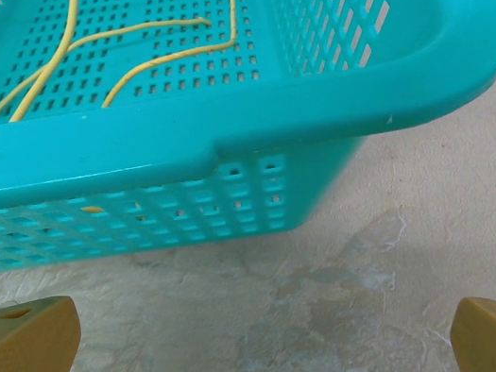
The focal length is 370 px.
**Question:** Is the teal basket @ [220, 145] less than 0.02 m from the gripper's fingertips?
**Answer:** No.

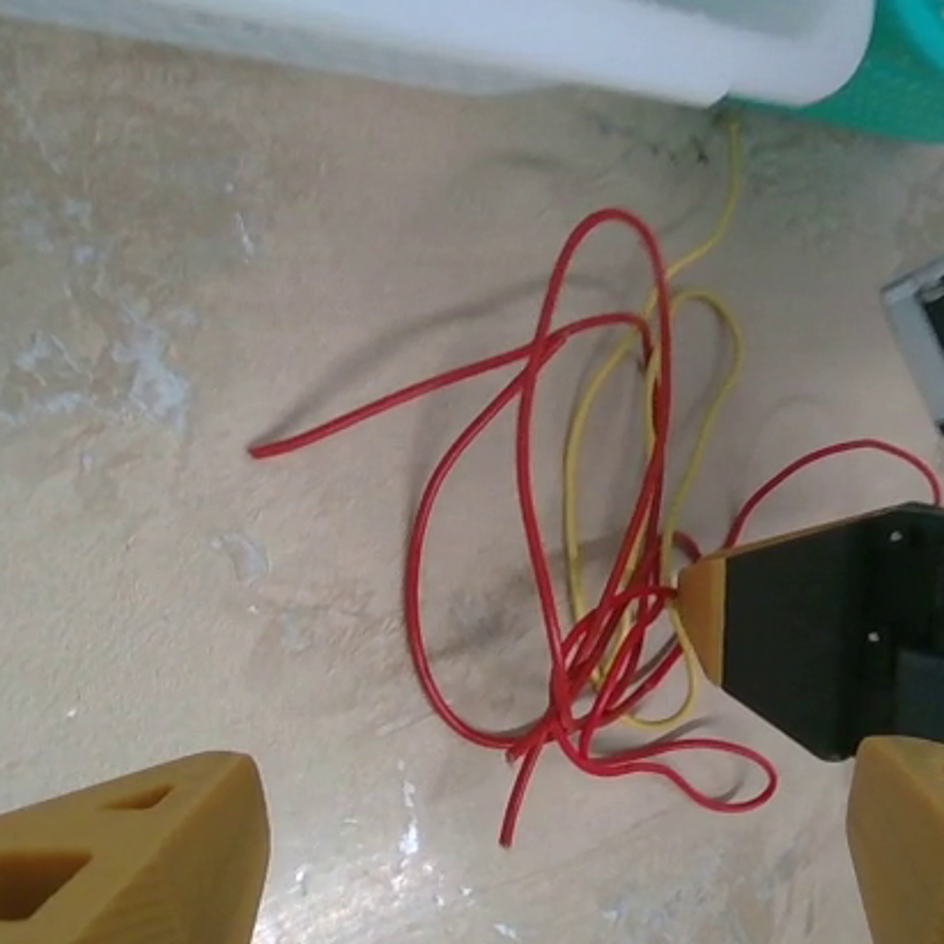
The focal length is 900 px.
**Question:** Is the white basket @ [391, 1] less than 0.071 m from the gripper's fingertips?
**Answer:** No.

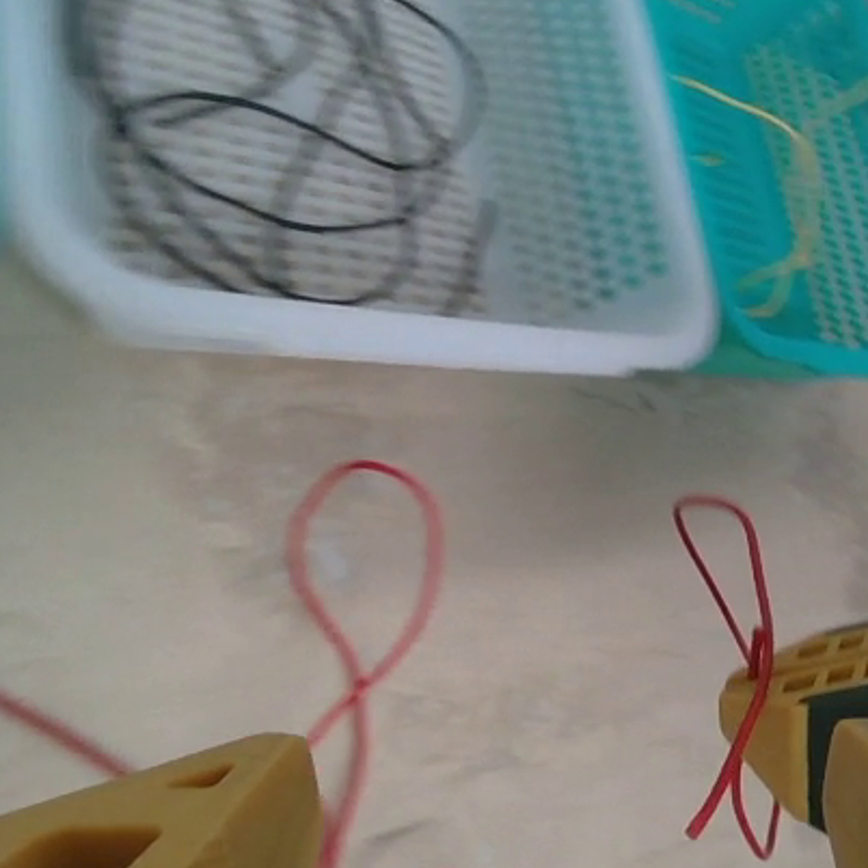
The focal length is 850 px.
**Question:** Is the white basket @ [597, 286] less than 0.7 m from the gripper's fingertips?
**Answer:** Yes.

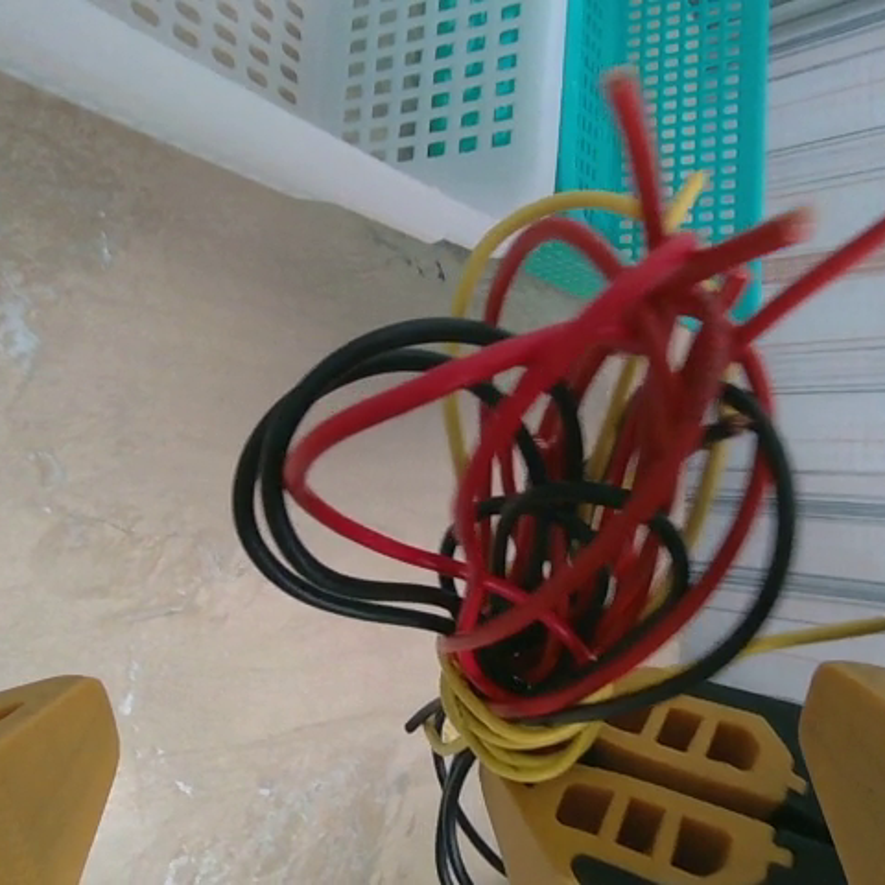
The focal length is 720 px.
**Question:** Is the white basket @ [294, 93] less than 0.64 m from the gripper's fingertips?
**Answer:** Yes.

